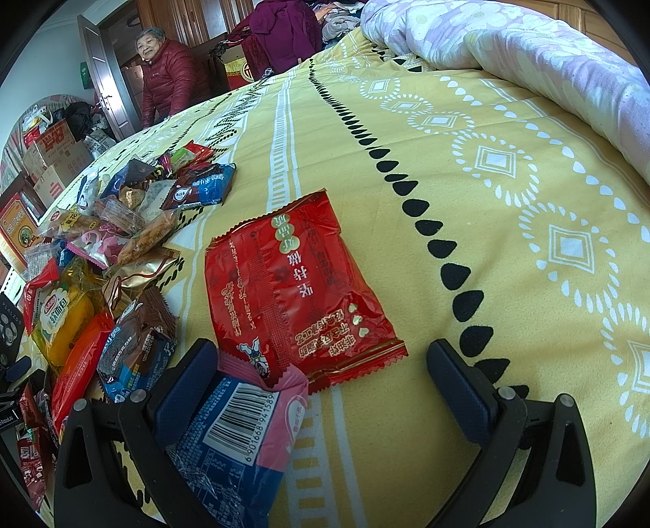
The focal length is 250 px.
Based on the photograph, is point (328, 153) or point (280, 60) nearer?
point (328, 153)

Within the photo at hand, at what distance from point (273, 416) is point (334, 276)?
0.200 feet

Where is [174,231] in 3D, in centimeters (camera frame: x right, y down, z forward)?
(-13.6, -3.5, 19.4)

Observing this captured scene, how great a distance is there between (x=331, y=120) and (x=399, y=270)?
0.254 metres

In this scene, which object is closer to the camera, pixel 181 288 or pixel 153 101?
pixel 181 288

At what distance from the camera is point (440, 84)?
0.275 m

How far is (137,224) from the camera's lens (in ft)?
0.567

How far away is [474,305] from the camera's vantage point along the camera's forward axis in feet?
0.330

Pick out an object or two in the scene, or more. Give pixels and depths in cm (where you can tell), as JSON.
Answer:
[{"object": "lilac quilt", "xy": [528, 57]}, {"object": "large red snack packet", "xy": [297, 288], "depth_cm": 10.4}, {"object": "red jacket", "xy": [167, 81]}, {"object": "barcode", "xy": [236, 443], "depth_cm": 6.6}]

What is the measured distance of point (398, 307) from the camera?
0.110 m

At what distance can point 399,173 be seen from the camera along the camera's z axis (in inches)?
6.83

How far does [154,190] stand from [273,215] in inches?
8.31

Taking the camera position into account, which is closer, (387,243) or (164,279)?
(387,243)

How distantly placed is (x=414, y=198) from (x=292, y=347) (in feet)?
0.399

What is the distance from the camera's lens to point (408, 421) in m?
0.078

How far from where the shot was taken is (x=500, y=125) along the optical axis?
18.3 cm

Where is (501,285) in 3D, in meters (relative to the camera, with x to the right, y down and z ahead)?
(0.089, 0.008, 0.102)

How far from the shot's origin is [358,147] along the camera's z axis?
214 mm
